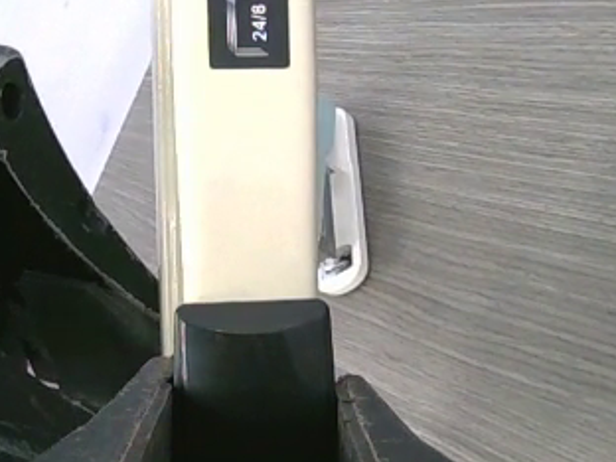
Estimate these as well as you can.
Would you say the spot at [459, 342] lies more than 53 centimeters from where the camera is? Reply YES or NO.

NO

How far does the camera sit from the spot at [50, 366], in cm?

Depth: 20 centimeters.

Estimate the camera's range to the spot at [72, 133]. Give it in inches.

Close to 25 inches.

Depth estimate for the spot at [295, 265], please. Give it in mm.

I'd estimate 125 millimeters.

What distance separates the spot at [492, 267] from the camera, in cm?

Roughly 33 centimeters.

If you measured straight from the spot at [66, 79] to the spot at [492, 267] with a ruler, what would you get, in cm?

The distance is about 43 centimeters.

